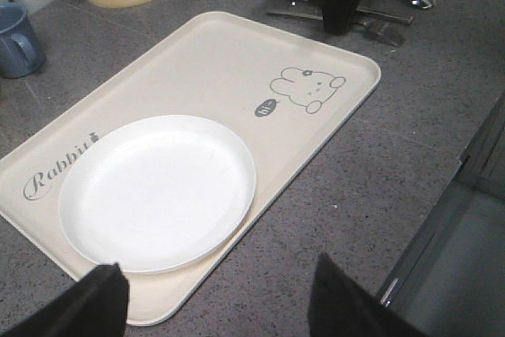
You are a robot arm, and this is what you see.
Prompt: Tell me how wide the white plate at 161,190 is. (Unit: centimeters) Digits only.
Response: 18.2

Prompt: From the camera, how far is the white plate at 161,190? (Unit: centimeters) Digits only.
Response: 41.8

